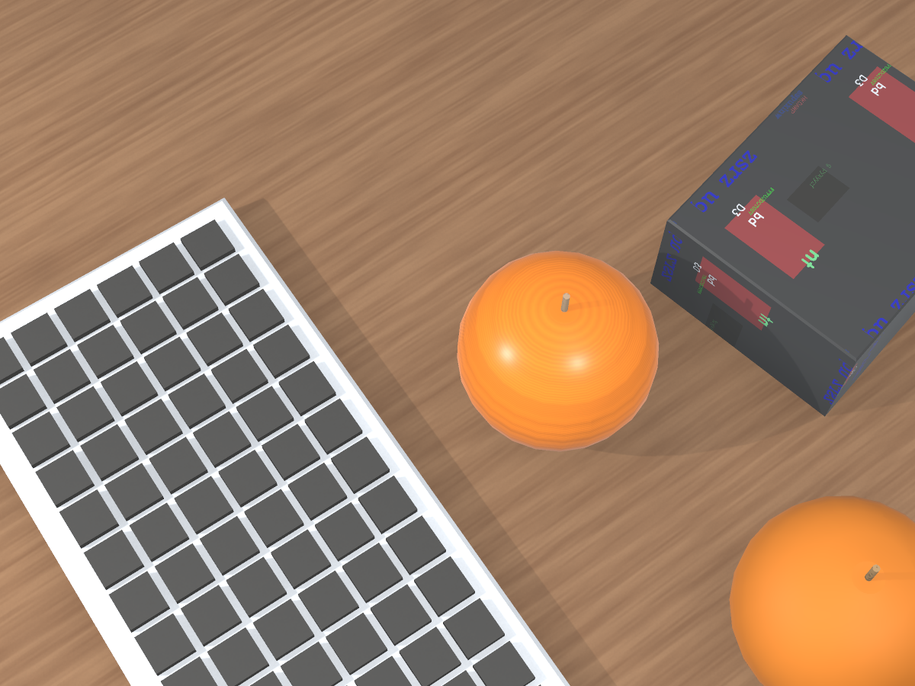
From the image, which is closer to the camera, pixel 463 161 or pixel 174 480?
pixel 174 480

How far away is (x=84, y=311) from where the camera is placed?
2.030 feet

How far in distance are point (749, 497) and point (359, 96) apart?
24.1 centimetres

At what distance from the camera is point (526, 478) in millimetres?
609

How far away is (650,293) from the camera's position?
64.4 cm

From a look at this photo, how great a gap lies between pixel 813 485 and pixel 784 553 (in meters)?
0.084

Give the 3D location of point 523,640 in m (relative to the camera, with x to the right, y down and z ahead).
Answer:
(0.024, 0.107, 0.567)

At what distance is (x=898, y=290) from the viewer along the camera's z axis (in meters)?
0.586

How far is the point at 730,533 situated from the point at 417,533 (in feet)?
0.395

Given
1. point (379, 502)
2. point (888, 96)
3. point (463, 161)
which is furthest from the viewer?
point (463, 161)

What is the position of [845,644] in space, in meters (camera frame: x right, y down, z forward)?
(0.127, 0.099, 0.515)

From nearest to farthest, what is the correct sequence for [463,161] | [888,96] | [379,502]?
[379,502], [888,96], [463,161]

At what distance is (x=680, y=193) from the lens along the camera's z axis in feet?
2.182

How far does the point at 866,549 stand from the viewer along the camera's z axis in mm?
524

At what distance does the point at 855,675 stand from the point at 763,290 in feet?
0.483

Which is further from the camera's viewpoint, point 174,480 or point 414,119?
point 414,119

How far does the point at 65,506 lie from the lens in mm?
587

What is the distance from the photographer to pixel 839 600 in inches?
20.36

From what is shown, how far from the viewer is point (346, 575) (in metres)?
0.577

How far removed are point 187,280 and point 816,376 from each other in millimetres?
250

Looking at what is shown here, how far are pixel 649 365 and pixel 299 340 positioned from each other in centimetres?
13.8

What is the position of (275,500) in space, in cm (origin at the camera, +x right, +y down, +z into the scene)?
(-6.8, 5.9, 58.6)
